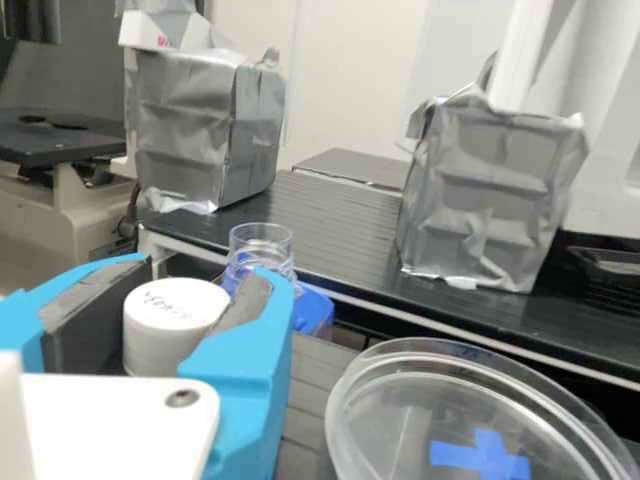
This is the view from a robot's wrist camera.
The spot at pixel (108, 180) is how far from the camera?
430 mm
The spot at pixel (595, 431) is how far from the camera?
160 mm
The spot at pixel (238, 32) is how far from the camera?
1149 mm
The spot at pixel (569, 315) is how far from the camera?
275 mm
